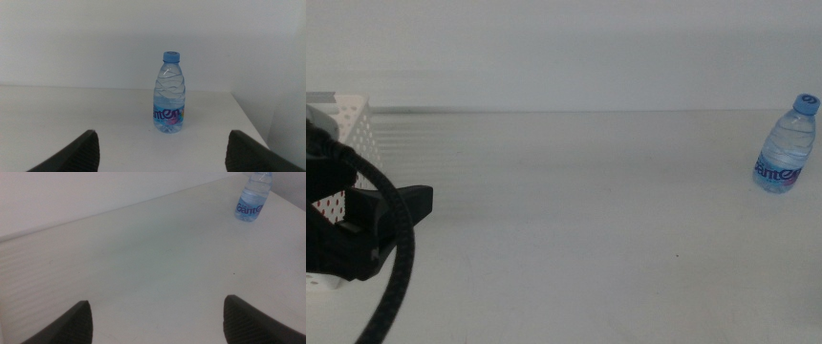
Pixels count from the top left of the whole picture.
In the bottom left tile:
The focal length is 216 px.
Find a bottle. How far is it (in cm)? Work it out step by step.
Pixel: (251, 201)
Opposite edges: (242, 190), (265, 200)
Apparent size = sqrt((265 - 242)**2 + (200 - 190)**2) = 25 px
Real size ~ 6.6 cm
Depth = focal length * real size / apparent size = 216 * 6.6 / 25 = 57.0 cm
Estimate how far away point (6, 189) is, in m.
0.469
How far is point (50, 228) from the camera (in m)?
0.594
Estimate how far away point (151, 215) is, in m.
0.663
